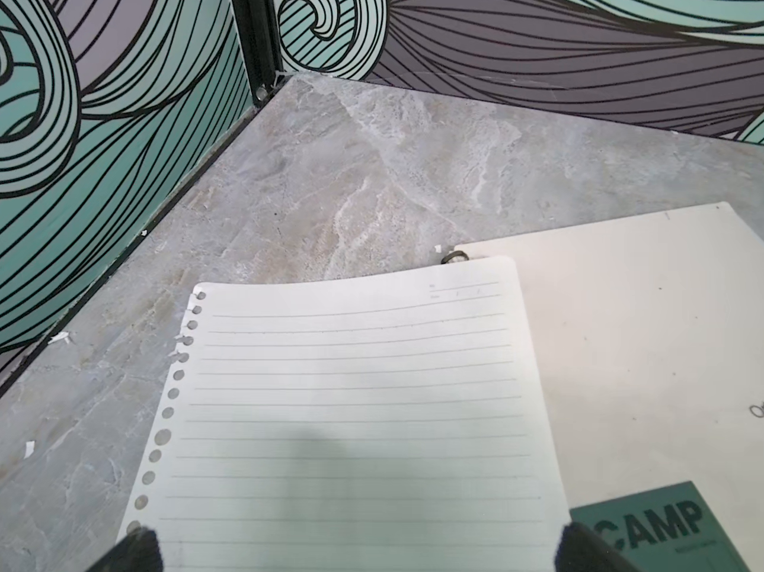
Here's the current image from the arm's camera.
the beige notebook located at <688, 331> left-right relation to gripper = Right
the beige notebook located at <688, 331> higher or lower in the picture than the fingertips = Higher
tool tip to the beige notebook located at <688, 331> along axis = 11.8 cm
